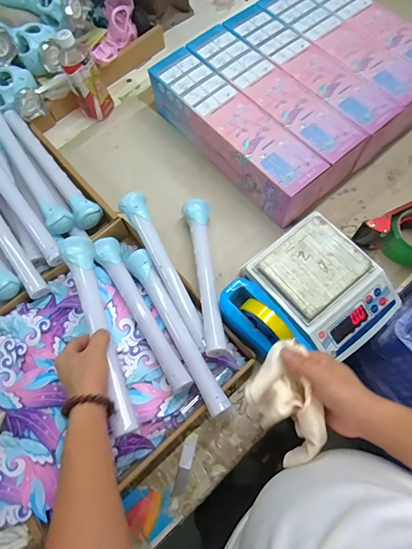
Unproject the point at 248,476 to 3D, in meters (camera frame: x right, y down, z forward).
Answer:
(0.133, 0.633, 1.081)

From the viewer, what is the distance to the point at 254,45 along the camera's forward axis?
0.710 m

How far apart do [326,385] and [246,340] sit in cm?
17.7

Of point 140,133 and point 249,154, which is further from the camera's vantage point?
point 140,133

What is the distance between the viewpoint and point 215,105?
0.659 meters

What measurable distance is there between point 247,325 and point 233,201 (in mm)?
292

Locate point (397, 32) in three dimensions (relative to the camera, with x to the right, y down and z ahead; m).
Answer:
(0.391, -0.495, 0.705)

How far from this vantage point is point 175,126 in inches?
30.64

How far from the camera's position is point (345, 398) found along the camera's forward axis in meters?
0.370

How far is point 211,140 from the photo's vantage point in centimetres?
68.2

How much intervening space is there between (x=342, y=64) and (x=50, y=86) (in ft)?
1.998

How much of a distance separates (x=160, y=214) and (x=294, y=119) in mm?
319

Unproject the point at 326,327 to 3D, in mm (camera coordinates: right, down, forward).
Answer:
(194, 85, 556)

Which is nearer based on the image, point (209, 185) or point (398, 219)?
point (398, 219)

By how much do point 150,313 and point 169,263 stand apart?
91 millimetres

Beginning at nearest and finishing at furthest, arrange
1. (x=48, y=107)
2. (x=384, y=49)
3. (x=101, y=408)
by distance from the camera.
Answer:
(x=101, y=408) < (x=384, y=49) < (x=48, y=107)

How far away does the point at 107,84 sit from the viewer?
837 millimetres

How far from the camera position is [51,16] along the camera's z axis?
0.749 meters

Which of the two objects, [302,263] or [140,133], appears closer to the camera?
[302,263]

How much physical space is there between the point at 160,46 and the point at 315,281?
0.714m

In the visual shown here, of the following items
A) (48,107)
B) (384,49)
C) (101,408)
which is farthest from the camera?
(48,107)

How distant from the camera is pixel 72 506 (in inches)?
12.76

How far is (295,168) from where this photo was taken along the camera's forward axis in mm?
592
